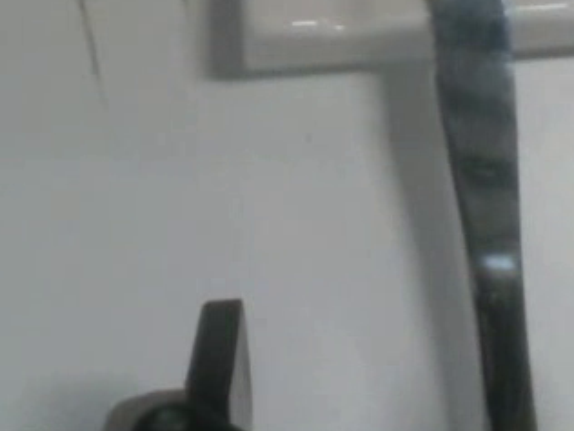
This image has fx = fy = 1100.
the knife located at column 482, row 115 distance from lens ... 237 mm.
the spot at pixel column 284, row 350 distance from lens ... 231 mm.
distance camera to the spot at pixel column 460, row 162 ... 236 mm.
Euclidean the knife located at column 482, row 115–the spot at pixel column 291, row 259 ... 52 mm.
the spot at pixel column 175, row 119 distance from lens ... 237 mm.
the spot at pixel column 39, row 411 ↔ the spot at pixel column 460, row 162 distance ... 101 mm.
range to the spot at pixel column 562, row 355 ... 236 mm.
